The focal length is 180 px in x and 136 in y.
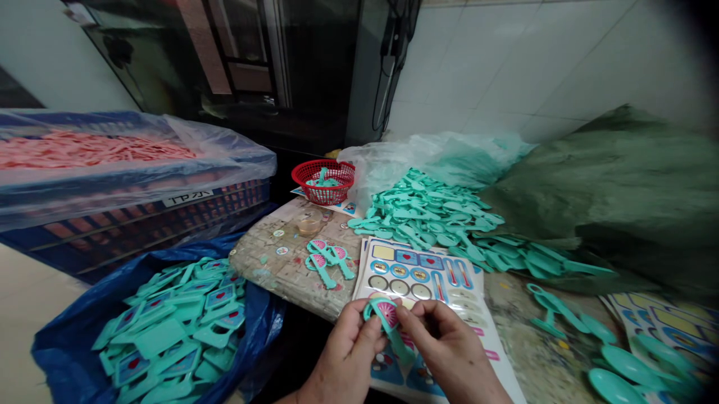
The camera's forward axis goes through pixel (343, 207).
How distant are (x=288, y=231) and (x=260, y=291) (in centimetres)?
17.2

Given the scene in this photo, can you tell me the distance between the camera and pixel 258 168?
58.6 centimetres

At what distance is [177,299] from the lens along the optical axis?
33.3 cm

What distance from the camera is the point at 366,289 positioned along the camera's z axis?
12.26 inches

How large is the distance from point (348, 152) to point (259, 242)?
37.4 cm

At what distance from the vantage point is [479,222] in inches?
18.26

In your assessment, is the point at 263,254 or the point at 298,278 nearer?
the point at 298,278

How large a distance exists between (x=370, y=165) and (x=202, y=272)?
532 mm

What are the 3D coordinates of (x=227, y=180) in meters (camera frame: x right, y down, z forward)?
(-0.326, -0.100, 0.497)

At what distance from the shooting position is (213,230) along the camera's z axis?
24.50 inches

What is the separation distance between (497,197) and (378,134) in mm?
793

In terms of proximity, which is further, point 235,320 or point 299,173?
point 299,173

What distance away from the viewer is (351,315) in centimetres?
20.4

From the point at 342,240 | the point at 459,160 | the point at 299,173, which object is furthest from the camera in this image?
the point at 459,160

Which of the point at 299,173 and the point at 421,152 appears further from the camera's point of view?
the point at 299,173

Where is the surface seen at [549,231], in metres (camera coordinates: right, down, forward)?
(0.425, 0.069, 0.362)

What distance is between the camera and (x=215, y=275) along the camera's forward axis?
0.413 meters

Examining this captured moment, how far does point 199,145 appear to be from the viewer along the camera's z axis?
2.138 feet

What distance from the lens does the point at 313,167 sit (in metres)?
0.544

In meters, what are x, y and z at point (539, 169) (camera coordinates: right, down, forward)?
(0.578, -0.146, 0.517)

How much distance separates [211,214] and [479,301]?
815 mm

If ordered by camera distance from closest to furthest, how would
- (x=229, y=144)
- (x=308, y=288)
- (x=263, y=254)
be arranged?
(x=308, y=288), (x=263, y=254), (x=229, y=144)

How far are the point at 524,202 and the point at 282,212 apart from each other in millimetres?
631
